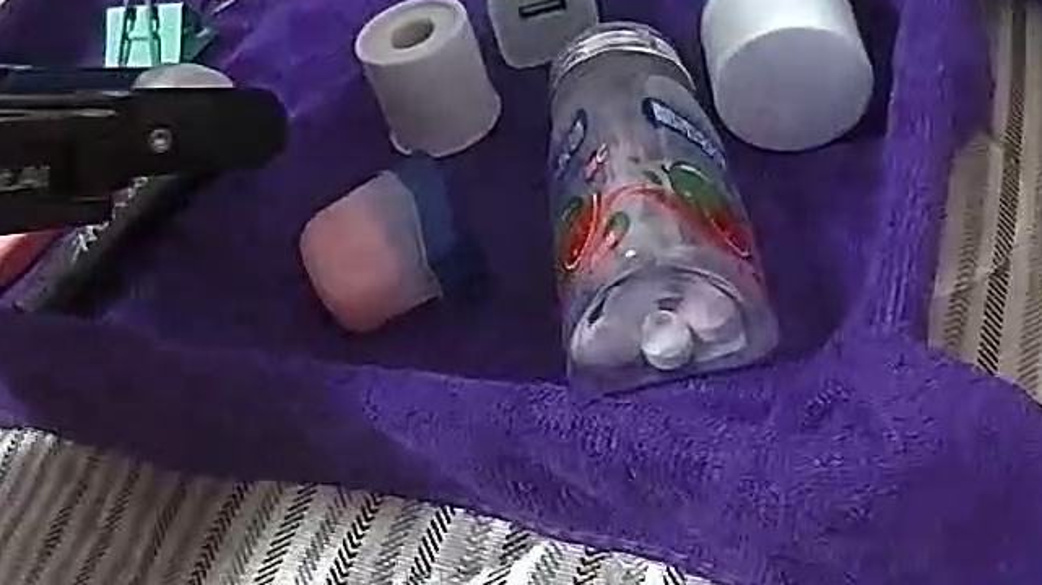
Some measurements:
As the crow flies, the blue-and-white canister at x=792, y=77 to the white tape roll at x=421, y=62 is three inches.
The true width of the white tape roll at x=421, y=62 is one inch.
Measured from the camera, the white tape roll at x=421, y=62 is nine inches away.
The blue-and-white canister at x=792, y=77 appears at a camera distance of eight inches.
